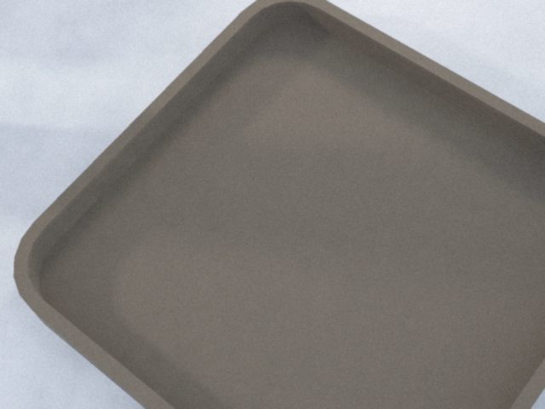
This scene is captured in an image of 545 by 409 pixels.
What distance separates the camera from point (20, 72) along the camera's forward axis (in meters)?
0.520

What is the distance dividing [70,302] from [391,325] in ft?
0.524

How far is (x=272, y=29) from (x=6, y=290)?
0.681 feet

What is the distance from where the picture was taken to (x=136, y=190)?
1.552 ft

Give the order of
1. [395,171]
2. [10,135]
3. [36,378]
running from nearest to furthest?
[36,378]
[395,171]
[10,135]

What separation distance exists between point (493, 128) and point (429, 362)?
0.134 m

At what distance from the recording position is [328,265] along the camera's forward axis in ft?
1.456

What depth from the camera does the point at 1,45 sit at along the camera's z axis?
53.0 cm

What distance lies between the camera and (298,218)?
1.500ft

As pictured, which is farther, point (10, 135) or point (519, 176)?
point (10, 135)

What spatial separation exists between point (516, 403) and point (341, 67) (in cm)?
20.9

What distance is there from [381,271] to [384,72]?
0.392 ft

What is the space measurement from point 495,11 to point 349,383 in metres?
0.235

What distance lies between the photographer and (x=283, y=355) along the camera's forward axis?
0.424 meters

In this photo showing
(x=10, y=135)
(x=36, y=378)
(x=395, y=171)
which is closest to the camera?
(x=36, y=378)

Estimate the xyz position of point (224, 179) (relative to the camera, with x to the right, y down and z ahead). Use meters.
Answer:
(-0.025, -0.013, 0.472)

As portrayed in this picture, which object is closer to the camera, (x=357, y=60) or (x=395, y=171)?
(x=395, y=171)

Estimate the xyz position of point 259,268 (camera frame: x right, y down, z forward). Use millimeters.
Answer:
(-7, 32, 446)

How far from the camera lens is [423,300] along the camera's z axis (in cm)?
43.1

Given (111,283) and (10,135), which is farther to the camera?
(10,135)

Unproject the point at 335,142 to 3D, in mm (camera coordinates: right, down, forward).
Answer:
(33, -33, 476)

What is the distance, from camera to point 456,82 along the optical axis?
46.6cm

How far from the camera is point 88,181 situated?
1.499ft
